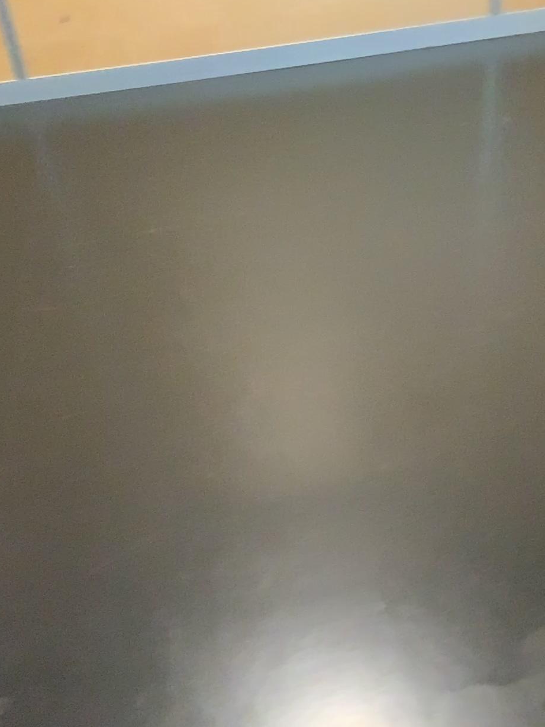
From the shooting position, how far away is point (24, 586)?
5.47ft

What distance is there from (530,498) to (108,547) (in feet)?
2.55

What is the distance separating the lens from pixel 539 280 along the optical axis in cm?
223

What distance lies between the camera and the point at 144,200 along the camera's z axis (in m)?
2.70

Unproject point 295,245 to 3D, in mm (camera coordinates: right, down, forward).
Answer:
(59, -305, 2440)

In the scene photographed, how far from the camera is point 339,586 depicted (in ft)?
5.26

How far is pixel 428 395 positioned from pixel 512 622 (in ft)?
1.85

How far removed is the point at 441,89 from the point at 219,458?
1.78 metres

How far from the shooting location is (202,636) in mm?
1553

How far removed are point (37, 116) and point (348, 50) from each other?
3.56ft

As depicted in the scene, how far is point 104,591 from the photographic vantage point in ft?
5.39

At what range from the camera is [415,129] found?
9.49 ft

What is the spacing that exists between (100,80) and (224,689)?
7.81ft

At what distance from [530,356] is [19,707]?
123cm

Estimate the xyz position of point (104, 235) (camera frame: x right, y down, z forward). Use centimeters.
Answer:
(-45, -34, 257)

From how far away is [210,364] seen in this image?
2.10 meters

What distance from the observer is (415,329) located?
6.97ft

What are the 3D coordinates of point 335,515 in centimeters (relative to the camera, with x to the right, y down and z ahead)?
(12, 28, 172)
